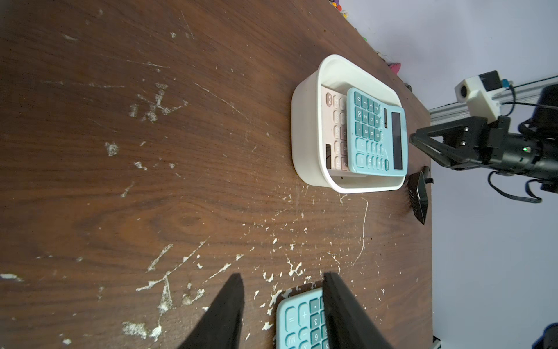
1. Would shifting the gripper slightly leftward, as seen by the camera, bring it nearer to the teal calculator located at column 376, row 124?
no
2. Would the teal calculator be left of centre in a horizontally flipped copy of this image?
yes
